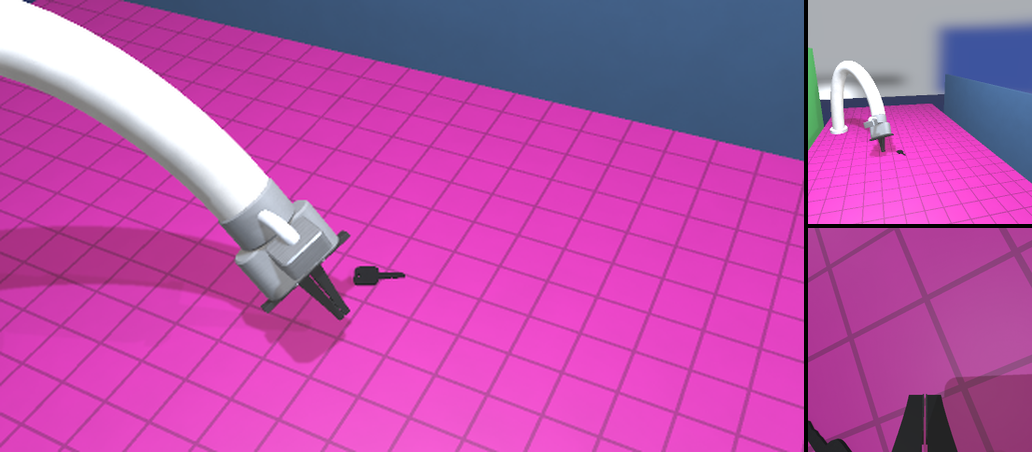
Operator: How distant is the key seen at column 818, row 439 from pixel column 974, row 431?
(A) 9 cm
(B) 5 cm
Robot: (A) 9 cm
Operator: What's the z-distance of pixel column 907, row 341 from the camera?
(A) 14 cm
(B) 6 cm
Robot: (A) 14 cm
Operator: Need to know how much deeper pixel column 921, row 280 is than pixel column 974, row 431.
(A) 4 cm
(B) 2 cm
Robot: (B) 2 cm
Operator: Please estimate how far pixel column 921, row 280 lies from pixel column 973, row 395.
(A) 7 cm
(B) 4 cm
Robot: (A) 7 cm
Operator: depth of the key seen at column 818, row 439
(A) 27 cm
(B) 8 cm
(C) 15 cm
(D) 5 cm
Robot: (C) 15 cm
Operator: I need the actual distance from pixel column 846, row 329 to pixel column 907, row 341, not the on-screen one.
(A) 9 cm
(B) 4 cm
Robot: (B) 4 cm
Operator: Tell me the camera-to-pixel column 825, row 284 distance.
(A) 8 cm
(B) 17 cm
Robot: (B) 17 cm
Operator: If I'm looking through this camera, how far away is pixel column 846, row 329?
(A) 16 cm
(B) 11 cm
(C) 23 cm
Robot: (A) 16 cm
